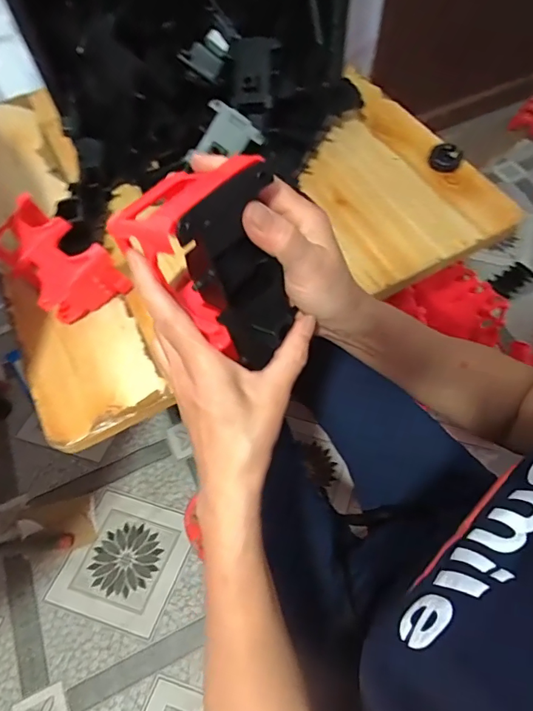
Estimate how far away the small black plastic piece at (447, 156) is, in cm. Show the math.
Endpoints: (427, 158), (463, 158)
Actual size: about 5.1 cm
Apparent size = 463 - 427 = 36 px
Focal length: about 450 px
Distance = focal length * actual size / apparent size = 450 * 5.1 / 36 = 63.8 cm
